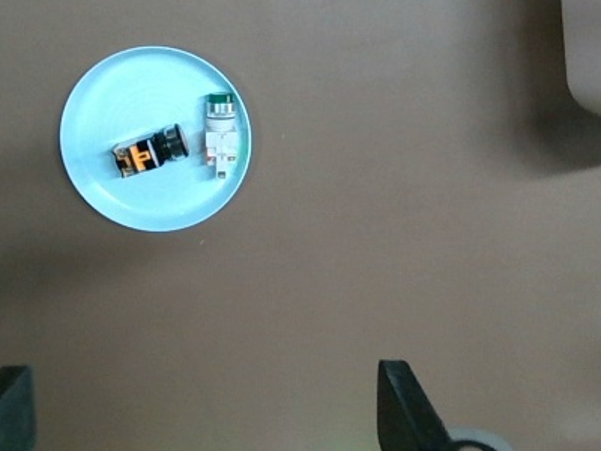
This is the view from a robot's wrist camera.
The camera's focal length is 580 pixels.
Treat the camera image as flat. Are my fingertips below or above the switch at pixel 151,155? The fingertips appear below the switch at pixel 151,155 in the camera image.
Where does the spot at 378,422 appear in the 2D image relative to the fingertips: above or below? The spot at 378,422 appears below the fingertips in the 2D image.
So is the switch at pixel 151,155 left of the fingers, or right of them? The switch at pixel 151,155? left.
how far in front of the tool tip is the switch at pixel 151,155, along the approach Approximately 397 mm.
